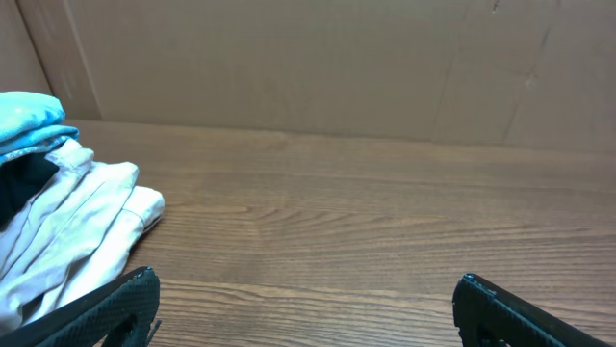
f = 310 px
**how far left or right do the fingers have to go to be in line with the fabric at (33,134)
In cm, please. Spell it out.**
left by twenty-five centimetres

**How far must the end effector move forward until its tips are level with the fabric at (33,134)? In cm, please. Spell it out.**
twenty centimetres

